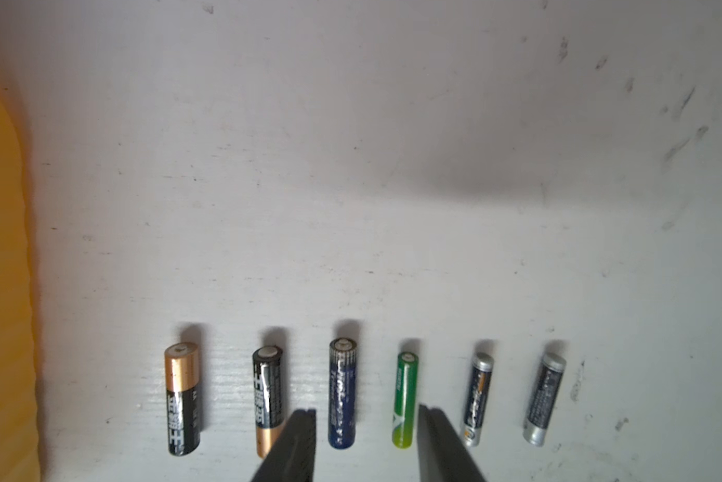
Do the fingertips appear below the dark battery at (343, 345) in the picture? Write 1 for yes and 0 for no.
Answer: 1
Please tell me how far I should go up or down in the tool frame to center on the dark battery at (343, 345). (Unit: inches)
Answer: down by 1.2
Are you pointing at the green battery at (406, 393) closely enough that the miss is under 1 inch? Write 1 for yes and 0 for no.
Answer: 0
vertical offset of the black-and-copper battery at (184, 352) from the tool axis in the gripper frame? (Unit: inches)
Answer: down by 1.2
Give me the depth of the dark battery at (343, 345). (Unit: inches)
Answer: 6.4
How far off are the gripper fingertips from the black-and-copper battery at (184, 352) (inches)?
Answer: 4.1
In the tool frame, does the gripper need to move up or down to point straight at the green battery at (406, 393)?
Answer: down
